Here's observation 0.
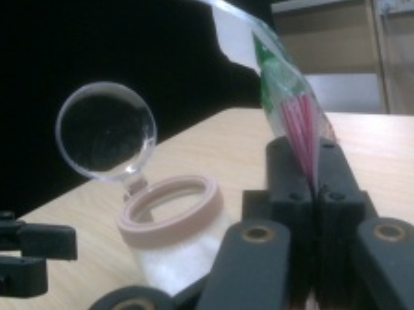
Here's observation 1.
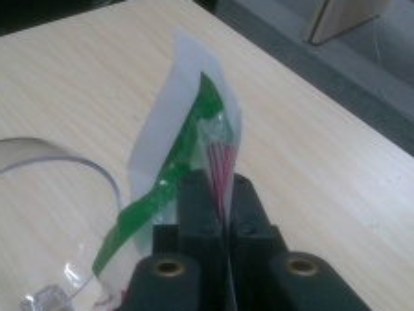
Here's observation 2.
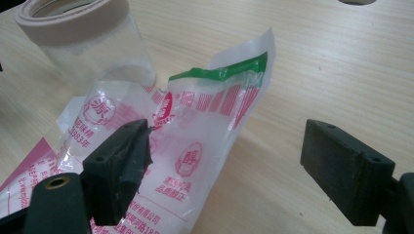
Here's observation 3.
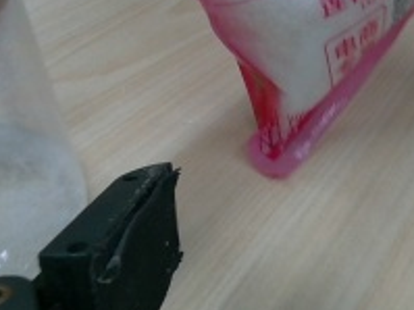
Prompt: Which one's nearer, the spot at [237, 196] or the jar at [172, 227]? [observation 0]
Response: The jar at [172, 227].

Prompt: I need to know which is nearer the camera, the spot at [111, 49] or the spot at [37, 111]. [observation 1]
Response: The spot at [37, 111].

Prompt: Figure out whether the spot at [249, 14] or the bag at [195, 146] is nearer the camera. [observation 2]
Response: Closer: the bag at [195, 146]

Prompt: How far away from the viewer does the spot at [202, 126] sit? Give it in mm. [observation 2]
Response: 124 mm, roughly.

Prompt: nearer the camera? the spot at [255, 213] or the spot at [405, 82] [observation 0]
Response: The spot at [255, 213] is nearer.

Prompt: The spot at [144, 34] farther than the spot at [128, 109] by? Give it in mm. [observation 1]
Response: About 91 mm further away.

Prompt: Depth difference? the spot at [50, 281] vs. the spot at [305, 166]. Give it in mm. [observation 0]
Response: Just about 347 mm.

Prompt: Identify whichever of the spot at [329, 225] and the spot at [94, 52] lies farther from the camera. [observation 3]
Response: The spot at [94, 52] is the more distant one.

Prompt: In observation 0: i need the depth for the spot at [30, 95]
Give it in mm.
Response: The depth is 1073 mm.

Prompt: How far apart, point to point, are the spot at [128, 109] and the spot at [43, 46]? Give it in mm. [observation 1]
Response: I get 133 mm.

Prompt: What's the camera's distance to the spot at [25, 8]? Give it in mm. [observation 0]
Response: About 1064 mm.

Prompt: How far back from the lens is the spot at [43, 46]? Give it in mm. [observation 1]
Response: The depth is 434 mm.

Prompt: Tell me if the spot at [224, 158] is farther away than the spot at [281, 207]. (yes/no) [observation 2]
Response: No

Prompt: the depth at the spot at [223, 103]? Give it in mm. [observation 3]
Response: I'd estimate 189 mm.

